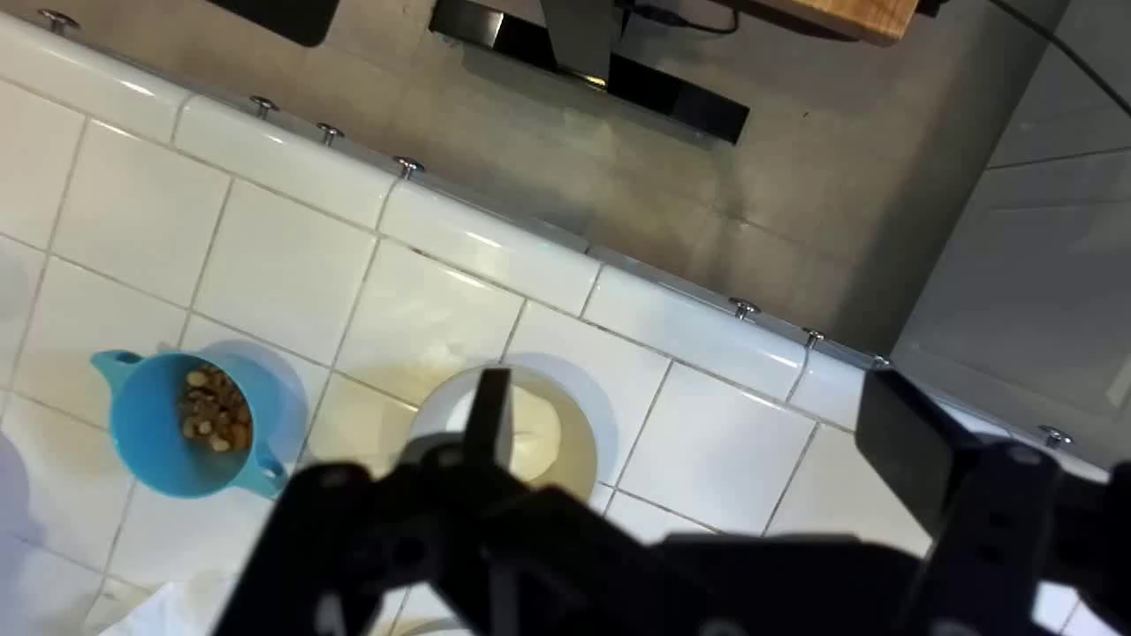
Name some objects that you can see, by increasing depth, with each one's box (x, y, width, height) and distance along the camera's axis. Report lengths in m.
1. blue bowl: [91, 351, 196, 147]; 0.437 m
2. white bowl: [410, 365, 186, 137]; 0.458 m
3. brown nut: [231, 424, 19, 26]; 0.466 m
4. black metal stand: [429, 0, 320, 144]; 1.216 m

